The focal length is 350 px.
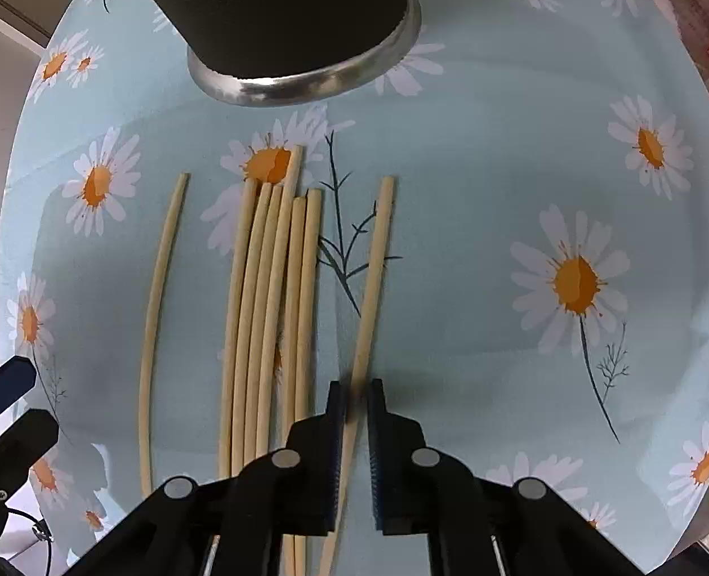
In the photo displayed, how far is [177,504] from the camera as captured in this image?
58 millimetres

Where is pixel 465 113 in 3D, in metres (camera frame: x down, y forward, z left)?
(-0.074, 0.127, -0.046)

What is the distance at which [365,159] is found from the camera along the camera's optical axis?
129mm

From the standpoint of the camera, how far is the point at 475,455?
4.83 inches

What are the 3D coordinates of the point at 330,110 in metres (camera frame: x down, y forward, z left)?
(-0.075, 0.131, 0.010)

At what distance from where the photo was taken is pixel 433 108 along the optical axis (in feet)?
0.420

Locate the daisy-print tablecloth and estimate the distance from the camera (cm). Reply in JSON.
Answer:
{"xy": [469, 172], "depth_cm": 12.6}

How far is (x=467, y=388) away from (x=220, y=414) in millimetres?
101

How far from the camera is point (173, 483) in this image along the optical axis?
64mm

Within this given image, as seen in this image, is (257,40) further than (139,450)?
No

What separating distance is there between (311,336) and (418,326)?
0.040m

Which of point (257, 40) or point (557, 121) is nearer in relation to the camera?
point (257, 40)

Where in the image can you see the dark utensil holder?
(266, 2)

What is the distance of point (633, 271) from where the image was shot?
0.120 metres

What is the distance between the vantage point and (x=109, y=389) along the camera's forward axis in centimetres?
13.5

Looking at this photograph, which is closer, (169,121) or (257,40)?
(257,40)

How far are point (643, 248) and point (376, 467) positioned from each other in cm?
15.1

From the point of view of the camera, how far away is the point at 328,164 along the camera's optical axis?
5.13 inches
